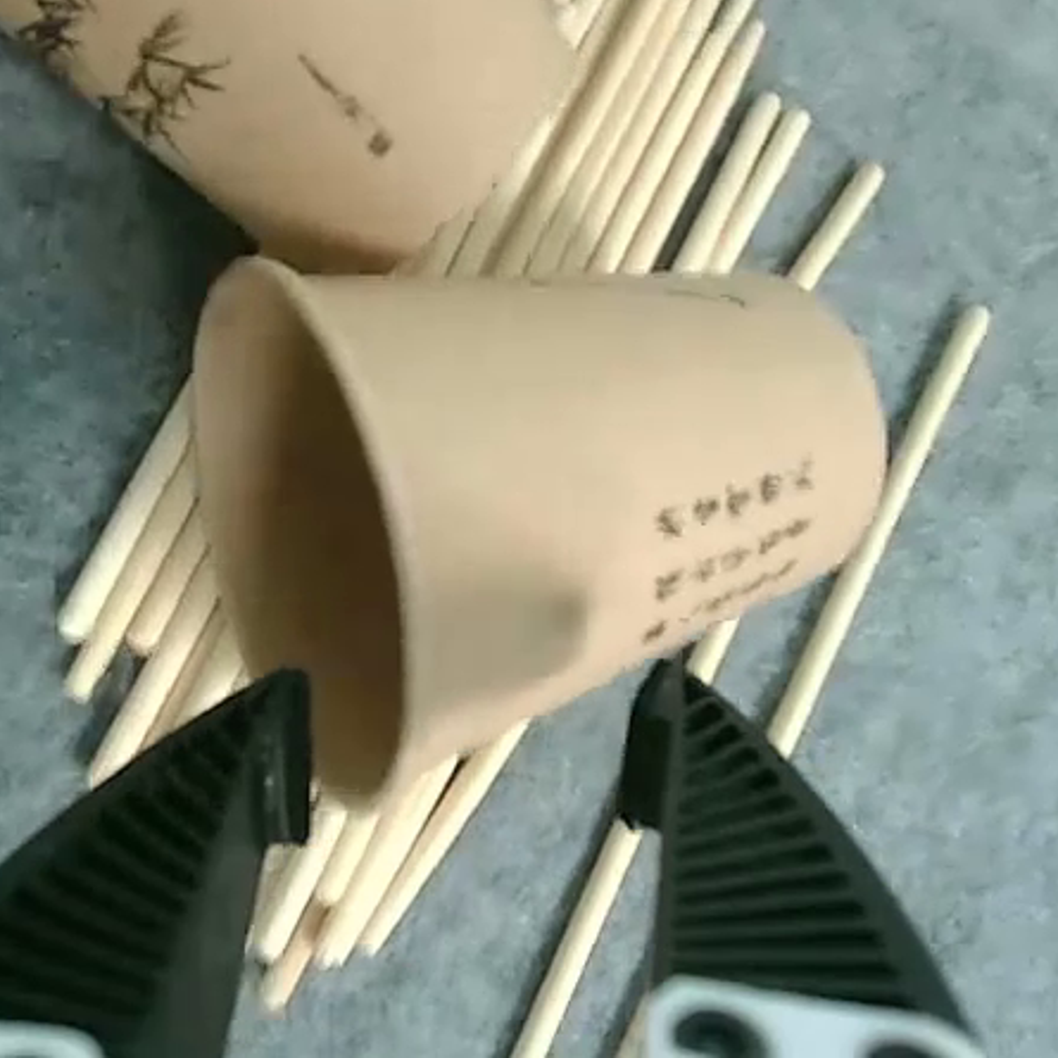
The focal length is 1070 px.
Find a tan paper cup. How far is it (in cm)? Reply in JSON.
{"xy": [483, 493], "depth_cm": 12.4}
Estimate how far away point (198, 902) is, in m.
0.093
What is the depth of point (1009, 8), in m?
0.278
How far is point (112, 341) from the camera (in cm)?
19.1
